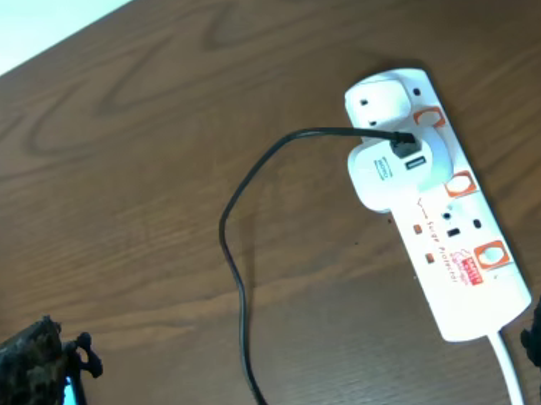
Is the gripper lined up with the power strip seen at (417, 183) to within 5 cm? Return a boolean. False
Robot, how far forward along the gripper's axis is the power strip from your fingertips in centimetres? 21.9 cm.
